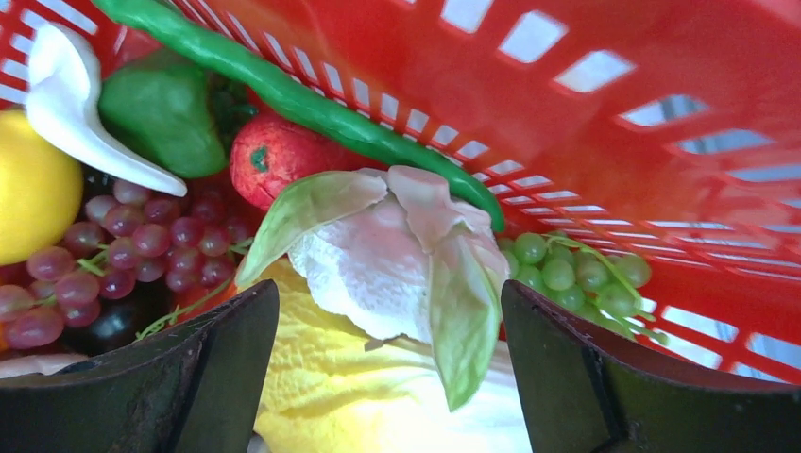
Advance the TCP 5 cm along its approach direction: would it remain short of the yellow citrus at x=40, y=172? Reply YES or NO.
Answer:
YES
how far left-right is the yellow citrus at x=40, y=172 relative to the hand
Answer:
17.7 cm to the left
